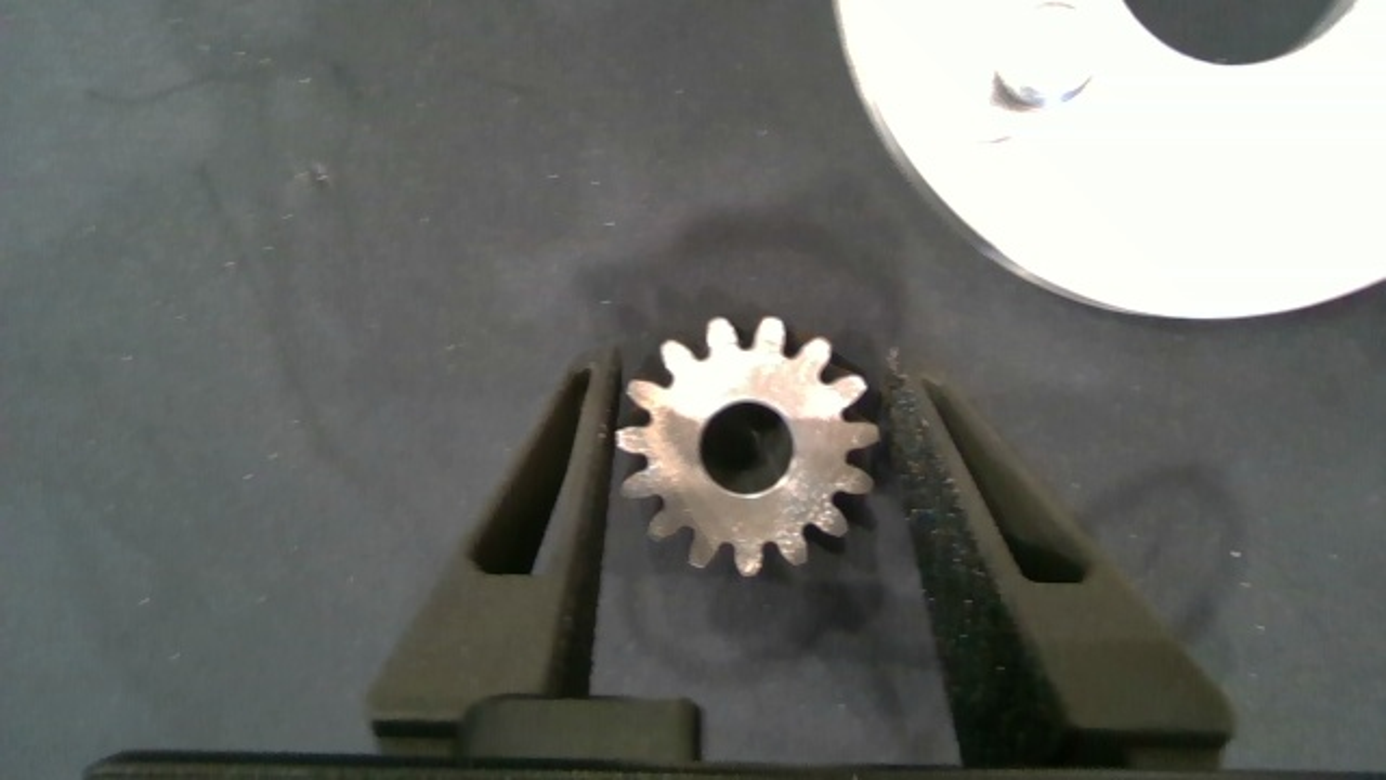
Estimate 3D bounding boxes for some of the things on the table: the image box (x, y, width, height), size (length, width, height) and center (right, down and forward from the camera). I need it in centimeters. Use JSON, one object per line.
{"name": "small metal gear", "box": [617, 318, 262, 258], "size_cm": [4.2, 4.1, 1.8], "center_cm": [0.9, 0.9, 12.7]}

